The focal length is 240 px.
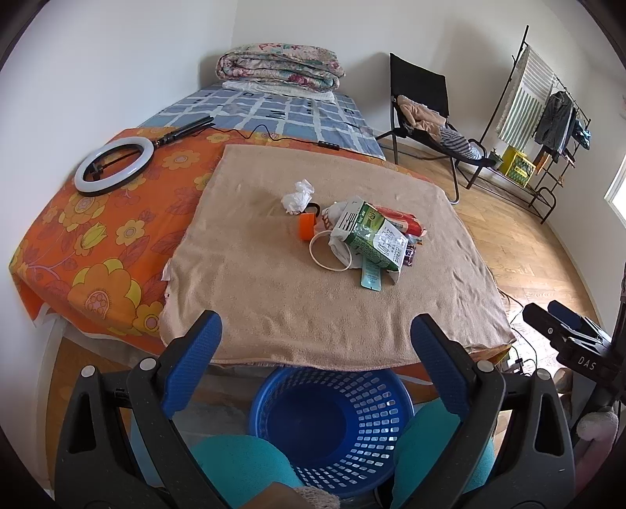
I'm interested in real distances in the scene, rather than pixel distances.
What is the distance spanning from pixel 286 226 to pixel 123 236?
306mm

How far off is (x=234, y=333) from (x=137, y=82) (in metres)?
0.963

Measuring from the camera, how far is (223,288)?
314mm

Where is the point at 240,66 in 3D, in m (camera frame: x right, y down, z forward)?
(-0.411, -1.015, 1.032)

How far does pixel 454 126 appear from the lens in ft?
5.431

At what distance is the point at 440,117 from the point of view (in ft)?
4.164

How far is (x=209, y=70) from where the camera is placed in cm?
112.0

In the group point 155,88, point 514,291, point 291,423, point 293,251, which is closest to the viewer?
point 293,251

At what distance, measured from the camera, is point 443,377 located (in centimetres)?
7.7

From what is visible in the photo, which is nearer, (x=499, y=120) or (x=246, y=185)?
(x=246, y=185)

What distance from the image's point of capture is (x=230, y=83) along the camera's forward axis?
108.7 cm

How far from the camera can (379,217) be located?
38.3cm

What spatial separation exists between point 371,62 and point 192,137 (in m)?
1.567

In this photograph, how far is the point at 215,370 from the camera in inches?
19.13

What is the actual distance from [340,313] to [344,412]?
1.035 ft

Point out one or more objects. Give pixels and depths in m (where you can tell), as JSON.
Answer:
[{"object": "orange flowered sheet", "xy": [97, 250]}, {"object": "ring light", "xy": [113, 167]}, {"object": "tan towel", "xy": [313, 305], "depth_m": 0.331}, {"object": "blue mesh basket", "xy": [333, 423]}, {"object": "crumpled white tissue", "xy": [297, 197], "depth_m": 0.425}, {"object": "white ring", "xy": [329, 254]}]

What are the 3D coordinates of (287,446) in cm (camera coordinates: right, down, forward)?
(-5.8, 44.0, 39.5)

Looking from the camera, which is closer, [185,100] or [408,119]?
[185,100]
